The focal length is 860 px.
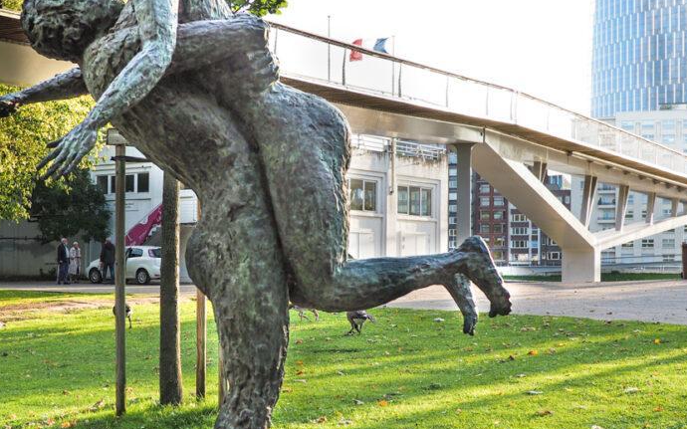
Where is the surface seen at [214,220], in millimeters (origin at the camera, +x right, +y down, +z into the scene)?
(-502, 23, 3311)

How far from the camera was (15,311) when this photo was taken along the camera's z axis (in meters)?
19.9

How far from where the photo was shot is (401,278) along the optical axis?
133 inches

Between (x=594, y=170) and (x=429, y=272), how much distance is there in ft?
95.1

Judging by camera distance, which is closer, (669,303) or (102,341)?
(102,341)

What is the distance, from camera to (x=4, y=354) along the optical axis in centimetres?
1272

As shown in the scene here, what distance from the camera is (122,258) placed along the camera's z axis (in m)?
8.08

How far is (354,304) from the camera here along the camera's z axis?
333 centimetres

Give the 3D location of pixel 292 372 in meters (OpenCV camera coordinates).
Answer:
(-0.64, 1.98, 10.60)

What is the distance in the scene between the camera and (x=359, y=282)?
3.32 metres

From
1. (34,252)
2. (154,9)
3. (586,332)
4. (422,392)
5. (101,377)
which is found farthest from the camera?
(34,252)

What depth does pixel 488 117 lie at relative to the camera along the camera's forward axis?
22362mm

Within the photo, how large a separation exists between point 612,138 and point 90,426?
2453cm

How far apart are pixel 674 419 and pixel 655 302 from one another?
1200 cm

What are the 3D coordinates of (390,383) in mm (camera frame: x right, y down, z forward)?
(538, 1931, 9714)

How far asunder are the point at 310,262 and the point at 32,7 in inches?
59.0

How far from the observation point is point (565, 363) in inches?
421

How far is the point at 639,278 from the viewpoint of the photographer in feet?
112

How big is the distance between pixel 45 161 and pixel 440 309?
16.6 metres

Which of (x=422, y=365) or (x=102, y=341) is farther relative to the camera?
(x=102, y=341)

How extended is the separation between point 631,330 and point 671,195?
2859 centimetres

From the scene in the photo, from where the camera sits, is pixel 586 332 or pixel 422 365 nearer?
pixel 422 365

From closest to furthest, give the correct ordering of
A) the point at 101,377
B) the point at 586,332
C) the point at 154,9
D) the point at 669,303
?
the point at 154,9, the point at 101,377, the point at 586,332, the point at 669,303
